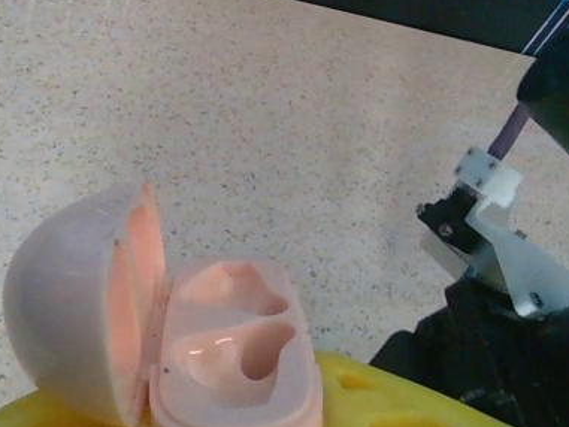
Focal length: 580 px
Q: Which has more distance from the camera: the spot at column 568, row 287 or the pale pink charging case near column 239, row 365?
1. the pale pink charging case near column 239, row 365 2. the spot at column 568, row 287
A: 2. the spot at column 568, row 287
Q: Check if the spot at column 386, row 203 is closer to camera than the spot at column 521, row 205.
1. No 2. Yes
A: 2. Yes
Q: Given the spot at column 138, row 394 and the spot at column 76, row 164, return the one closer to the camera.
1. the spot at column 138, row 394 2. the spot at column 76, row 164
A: 1. the spot at column 138, row 394
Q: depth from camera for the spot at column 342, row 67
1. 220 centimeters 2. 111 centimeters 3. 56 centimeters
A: 3. 56 centimeters
